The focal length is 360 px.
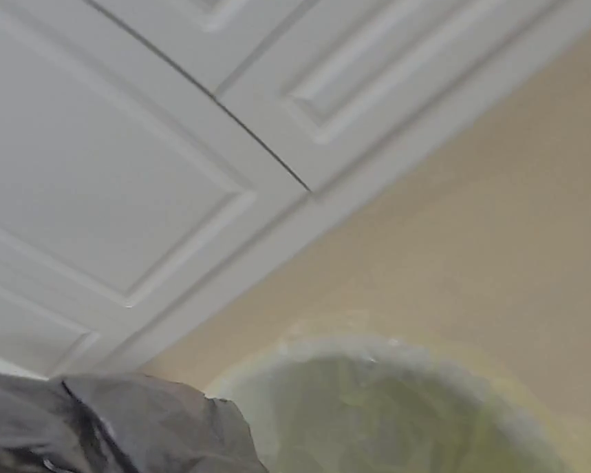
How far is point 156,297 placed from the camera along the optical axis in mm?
558

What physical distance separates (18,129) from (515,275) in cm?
57.3

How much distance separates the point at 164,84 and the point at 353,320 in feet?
1.166

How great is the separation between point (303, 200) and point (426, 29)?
0.270 meters

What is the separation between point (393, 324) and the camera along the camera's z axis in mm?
411

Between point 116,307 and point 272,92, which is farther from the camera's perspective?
point 116,307

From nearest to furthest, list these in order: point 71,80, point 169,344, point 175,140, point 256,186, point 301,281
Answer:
point 71,80 → point 175,140 → point 256,186 → point 301,281 → point 169,344

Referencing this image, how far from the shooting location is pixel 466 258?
403mm

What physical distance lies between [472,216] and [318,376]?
0.350 m

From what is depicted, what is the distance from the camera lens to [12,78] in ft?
1.004

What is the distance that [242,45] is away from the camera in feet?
1.216

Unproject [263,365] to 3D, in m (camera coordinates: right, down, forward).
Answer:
(-0.014, 0.062, 0.167)

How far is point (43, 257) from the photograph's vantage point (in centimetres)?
45.3

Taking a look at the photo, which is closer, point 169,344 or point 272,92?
point 272,92

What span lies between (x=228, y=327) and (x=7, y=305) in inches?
15.93

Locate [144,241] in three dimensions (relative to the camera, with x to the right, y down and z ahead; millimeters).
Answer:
(-216, 2, 488)

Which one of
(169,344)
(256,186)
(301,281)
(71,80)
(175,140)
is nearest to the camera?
(71,80)

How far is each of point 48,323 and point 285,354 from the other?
1.927 ft

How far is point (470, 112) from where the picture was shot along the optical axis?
0.496 m

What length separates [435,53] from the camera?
42.6 cm

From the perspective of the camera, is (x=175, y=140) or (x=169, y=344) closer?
(x=175, y=140)

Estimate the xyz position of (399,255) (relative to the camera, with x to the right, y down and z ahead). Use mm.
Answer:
(132, 22, 463)

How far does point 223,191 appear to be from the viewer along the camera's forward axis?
1.556 feet
